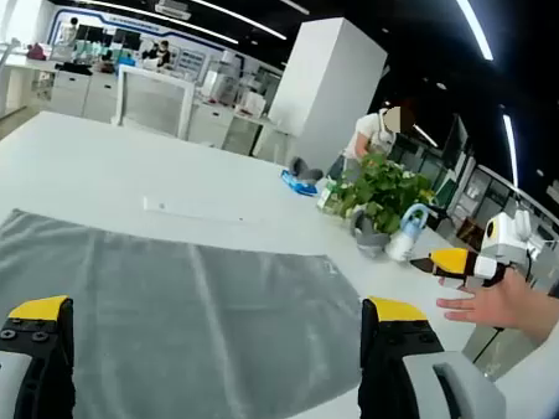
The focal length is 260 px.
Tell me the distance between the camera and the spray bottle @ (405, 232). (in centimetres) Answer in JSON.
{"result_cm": 82.9}

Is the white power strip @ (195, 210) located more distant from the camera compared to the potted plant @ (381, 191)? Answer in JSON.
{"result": false}

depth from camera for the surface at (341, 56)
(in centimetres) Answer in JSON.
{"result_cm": 321.5}

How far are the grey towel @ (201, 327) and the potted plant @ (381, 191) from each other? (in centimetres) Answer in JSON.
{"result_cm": 72.7}

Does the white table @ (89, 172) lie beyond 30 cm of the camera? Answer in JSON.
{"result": true}

